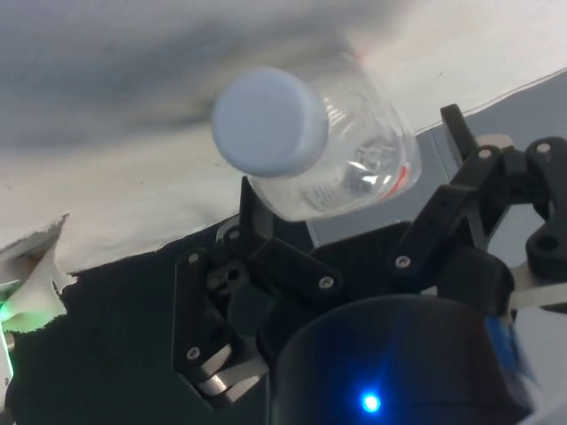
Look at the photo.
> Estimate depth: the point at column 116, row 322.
0.887 m
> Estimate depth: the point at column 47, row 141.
0.205 m
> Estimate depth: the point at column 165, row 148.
0.280 m
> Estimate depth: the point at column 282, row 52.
0.203 m
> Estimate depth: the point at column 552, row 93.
0.882 m
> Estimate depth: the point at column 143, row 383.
0.870 m
